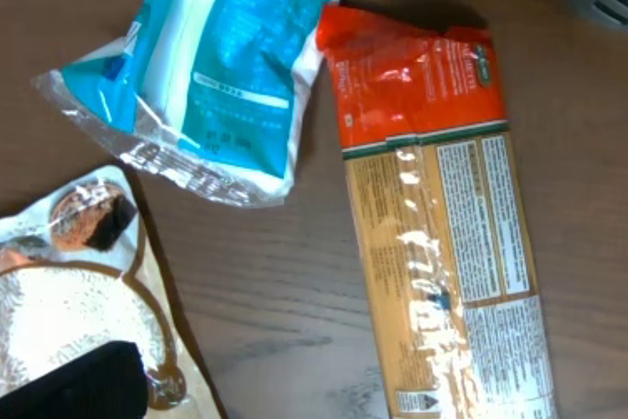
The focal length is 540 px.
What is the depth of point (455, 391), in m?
0.26
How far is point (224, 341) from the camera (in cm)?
29.1
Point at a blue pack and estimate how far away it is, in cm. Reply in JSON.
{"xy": [187, 95], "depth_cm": 23.0}
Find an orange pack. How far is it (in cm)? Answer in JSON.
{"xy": [448, 264], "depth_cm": 25.3}
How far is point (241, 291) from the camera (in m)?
0.29
